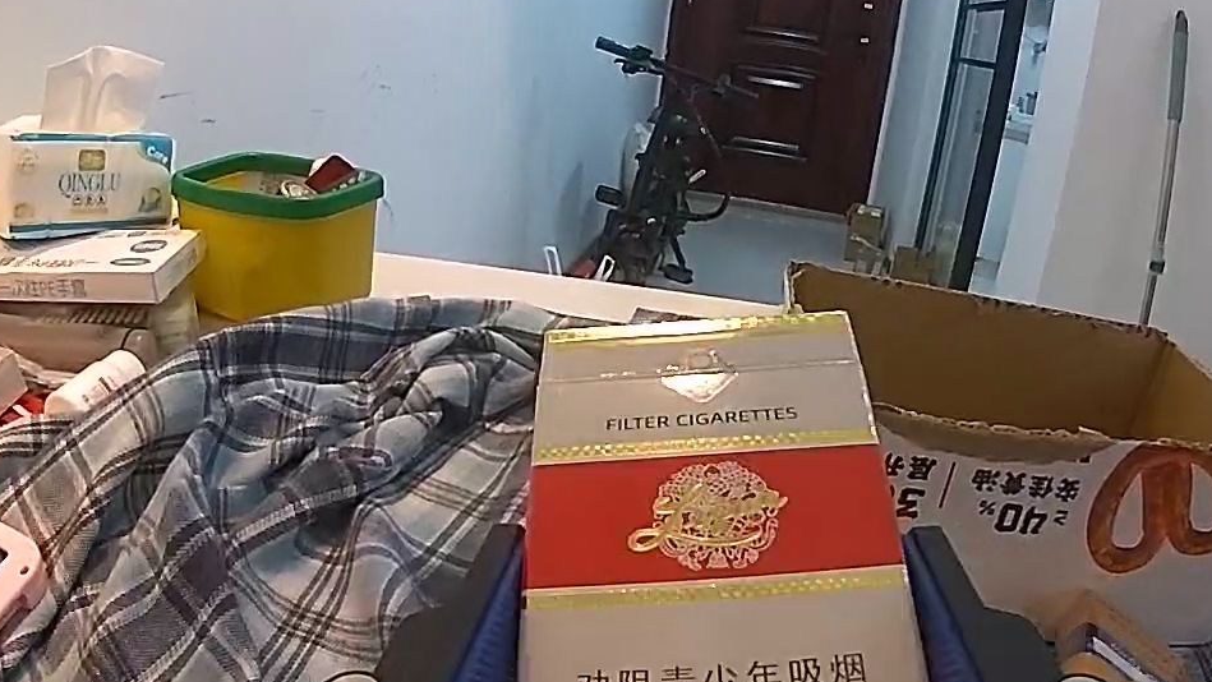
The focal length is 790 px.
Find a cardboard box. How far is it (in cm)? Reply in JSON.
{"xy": [720, 654], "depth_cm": 9.8}
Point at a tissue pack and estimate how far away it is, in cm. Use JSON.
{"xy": [111, 164], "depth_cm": 38.0}
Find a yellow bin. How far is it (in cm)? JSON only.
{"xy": [273, 250], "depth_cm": 41.1}
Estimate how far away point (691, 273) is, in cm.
290.4
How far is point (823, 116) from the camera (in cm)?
407.5
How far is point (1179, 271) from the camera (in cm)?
154.1
